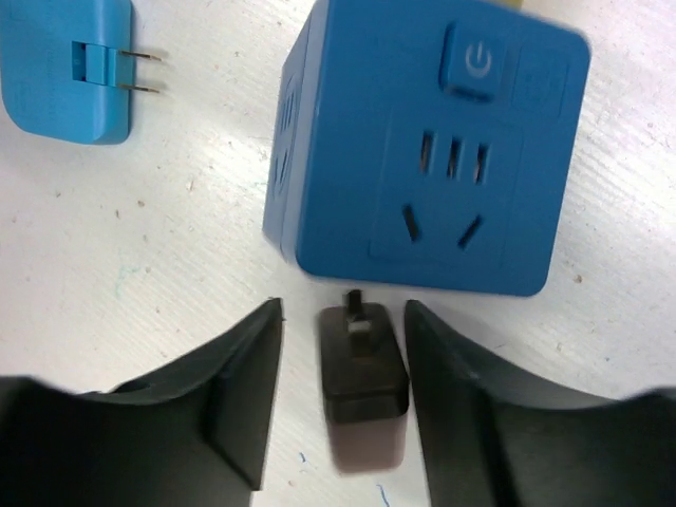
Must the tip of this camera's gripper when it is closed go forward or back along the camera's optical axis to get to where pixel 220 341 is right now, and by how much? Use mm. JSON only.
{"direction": "back", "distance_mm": 47}

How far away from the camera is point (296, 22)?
151 millimetres

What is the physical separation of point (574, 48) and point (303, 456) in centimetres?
19.0

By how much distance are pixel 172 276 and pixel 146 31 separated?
0.105m

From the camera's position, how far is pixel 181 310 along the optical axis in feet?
0.648

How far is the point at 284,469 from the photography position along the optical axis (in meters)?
0.202

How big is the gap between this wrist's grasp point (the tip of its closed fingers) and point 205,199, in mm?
80

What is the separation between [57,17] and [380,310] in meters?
0.170

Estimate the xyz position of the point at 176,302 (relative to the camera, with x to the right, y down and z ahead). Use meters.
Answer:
(-0.081, 0.020, 0.197)

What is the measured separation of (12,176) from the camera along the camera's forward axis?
209 millimetres

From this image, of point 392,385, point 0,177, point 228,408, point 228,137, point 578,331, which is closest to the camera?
point 228,408

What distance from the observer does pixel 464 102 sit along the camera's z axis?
0.090 m

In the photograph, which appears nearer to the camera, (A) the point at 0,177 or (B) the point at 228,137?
(B) the point at 228,137

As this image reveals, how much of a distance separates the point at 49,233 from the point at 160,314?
74mm

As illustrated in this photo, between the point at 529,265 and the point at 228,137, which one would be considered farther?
the point at 228,137

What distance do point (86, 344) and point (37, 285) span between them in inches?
1.64

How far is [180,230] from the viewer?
187 mm

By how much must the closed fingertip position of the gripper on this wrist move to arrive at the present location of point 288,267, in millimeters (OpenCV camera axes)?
(-23, -15, 26)

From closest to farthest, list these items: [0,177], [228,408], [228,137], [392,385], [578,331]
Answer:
1. [228,408]
2. [392,385]
3. [578,331]
4. [228,137]
5. [0,177]

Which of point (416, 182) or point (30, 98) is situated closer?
point (416, 182)

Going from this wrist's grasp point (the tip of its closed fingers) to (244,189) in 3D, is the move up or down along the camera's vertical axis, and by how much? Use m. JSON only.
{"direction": "up", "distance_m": 0.047}

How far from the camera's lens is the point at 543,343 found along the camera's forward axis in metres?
0.153

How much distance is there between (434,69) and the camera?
0.088 m

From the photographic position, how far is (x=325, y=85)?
0.086 meters

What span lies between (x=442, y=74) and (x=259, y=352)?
0.081m

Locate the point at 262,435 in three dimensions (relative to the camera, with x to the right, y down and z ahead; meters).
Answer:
(-0.024, 0.049, 0.116)

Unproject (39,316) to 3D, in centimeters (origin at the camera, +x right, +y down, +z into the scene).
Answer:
(-17.0, 3.1, 22.8)
